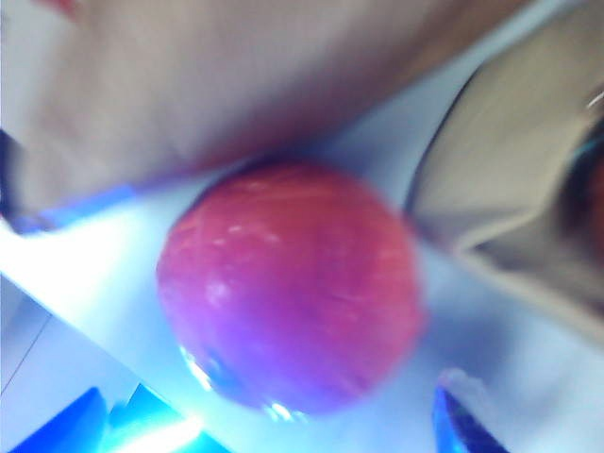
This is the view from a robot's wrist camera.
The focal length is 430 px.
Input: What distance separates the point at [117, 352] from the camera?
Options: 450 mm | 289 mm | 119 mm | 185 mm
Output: 185 mm
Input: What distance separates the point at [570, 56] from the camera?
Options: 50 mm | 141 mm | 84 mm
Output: 141 mm
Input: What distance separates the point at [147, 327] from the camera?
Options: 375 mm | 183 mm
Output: 183 mm
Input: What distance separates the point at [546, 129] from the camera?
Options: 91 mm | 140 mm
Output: 140 mm
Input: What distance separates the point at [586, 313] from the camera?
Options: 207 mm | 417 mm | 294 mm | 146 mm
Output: 146 mm
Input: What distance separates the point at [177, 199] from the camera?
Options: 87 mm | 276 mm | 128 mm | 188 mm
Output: 188 mm
